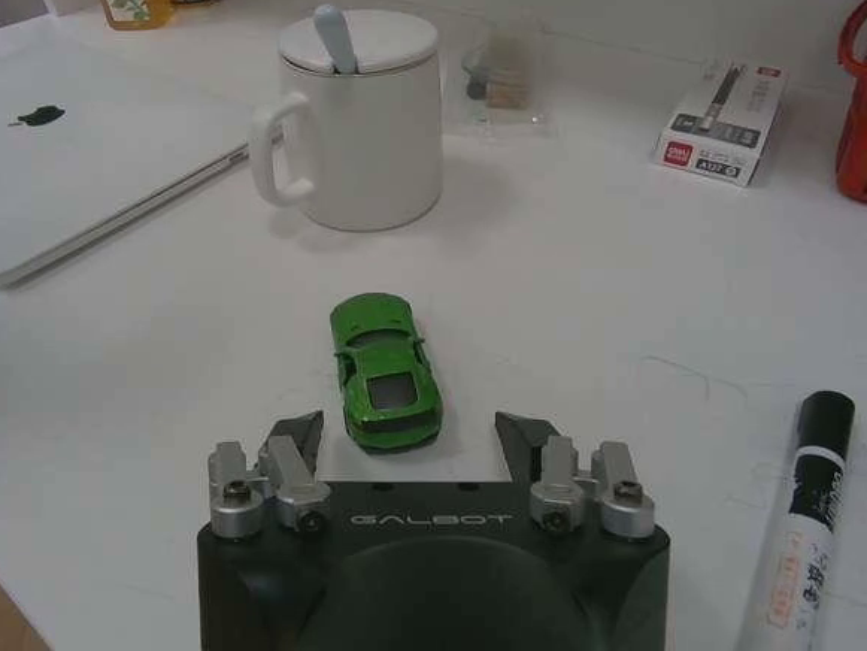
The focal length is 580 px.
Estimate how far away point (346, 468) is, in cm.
22.8
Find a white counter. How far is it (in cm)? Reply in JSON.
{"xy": [614, 293], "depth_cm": 29.6}
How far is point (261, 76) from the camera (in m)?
0.511
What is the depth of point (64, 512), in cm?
21.7
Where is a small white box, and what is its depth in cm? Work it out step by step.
Location: (718, 124)
Endpoints: (680, 103), (768, 132)
Span in the image = √((768 − 680)² + (132 − 103)²) = 93 px
Real span ≈ 5.7 cm
Depth = focal length × real span ÷ span in the image = 580 × 5.7 ÷ 93 = 35.5 cm
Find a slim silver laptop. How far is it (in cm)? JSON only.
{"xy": [54, 144], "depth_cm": 40.7}
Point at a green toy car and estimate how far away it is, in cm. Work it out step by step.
Location: (387, 369)
Endpoints: (339, 379), (429, 366)
Span in the image = √((429 − 339)² + (379 − 366)²) = 91 px
Real span ≈ 3.7 cm
Depth = focal length × real span ÷ span in the image = 580 × 3.7 ÷ 91 = 23.6 cm
